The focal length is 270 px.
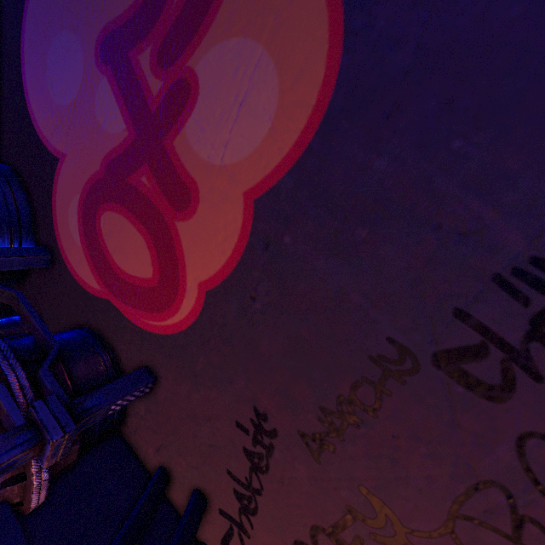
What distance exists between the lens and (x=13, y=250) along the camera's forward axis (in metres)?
3.17

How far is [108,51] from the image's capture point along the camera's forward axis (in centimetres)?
258

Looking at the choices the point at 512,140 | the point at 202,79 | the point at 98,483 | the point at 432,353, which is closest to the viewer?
the point at 512,140

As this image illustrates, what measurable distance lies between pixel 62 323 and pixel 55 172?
1.87 metres

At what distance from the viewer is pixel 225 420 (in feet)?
7.92

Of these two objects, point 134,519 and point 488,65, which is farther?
point 134,519

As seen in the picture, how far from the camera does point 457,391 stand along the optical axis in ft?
5.13

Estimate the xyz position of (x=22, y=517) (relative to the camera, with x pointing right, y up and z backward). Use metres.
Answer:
(-2.11, -2.07, -2.30)

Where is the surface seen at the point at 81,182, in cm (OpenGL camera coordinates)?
(-211, 99, -301)

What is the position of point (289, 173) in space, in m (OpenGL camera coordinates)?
(0.12, 0.69, -1.89)

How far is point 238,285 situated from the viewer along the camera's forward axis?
2.19 meters

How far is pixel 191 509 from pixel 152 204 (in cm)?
284

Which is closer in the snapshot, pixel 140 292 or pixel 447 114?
pixel 447 114

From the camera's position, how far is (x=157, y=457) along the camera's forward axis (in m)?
2.92

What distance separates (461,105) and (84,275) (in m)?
3.74

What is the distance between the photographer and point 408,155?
1.55m

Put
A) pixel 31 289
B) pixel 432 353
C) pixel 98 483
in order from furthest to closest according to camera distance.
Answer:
pixel 31 289
pixel 98 483
pixel 432 353

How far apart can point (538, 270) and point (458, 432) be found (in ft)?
3.27

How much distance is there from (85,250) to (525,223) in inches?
151

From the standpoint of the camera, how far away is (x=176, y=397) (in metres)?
2.68

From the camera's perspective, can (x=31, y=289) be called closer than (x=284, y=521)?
No

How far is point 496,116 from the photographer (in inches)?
53.4

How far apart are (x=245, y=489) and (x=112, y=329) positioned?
6.88ft
